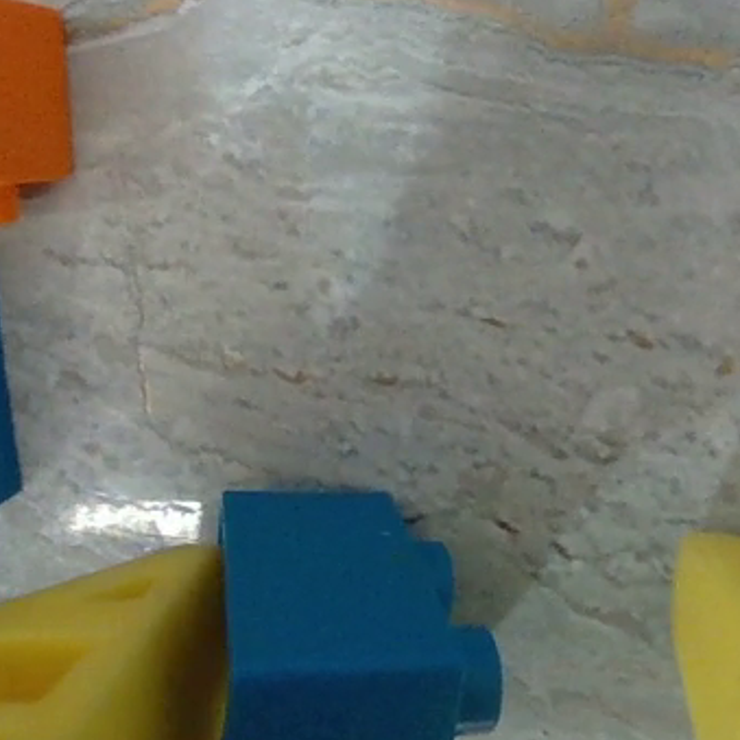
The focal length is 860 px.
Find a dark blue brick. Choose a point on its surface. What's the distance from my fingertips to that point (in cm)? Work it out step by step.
Where the fingertips would meet: pixel (455, 581), depth ≈ 9.3 cm
Dark blue brick: pixel (337, 653), depth ≈ 7.1 cm
Forward = object depth − fingertip depth = 7.1 − 9.3 = -2.2 cm
Right of the fingertips ≈ -1.0 cm
Down from the fingertips ≈ -0.2 cm
Straight-line distance = √(forward² + right² + down²) = √((-2.2)² + (-1.0)² + (-0.2)²) = 2.4 cm
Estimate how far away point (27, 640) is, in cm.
7.1
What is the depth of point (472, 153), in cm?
9.2
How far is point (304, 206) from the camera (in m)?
0.096
